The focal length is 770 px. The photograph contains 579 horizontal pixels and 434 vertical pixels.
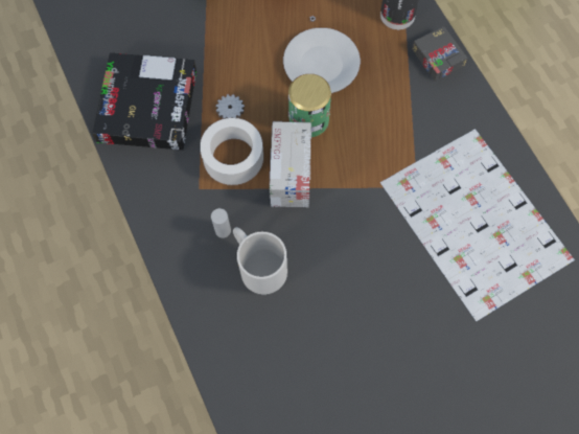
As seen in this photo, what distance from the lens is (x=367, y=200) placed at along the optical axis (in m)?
1.382

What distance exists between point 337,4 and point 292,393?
76.4 centimetres

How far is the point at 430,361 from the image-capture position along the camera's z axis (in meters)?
1.279

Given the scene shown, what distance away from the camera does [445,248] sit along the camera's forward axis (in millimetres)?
1347

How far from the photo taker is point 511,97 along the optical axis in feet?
7.927

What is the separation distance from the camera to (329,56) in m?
1.483

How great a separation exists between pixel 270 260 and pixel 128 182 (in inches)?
11.75

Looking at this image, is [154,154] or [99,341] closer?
[154,154]

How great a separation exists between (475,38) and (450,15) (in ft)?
0.375

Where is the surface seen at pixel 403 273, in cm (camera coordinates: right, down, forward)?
(19.8, 9.8, 133.3)

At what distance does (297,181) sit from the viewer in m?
1.310

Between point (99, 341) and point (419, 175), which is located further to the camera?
point (99, 341)

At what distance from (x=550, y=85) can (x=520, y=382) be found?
4.678ft

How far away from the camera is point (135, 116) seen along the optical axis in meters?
1.404

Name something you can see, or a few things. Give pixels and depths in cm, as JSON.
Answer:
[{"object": "mug", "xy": [261, 260], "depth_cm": 134.0}, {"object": "can", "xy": [310, 101], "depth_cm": 132.9}, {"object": "box", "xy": [145, 101], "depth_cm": 141.5}]

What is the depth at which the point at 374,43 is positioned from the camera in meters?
1.497

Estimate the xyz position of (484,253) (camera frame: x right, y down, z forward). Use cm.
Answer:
(34.0, 6.4, 134.3)
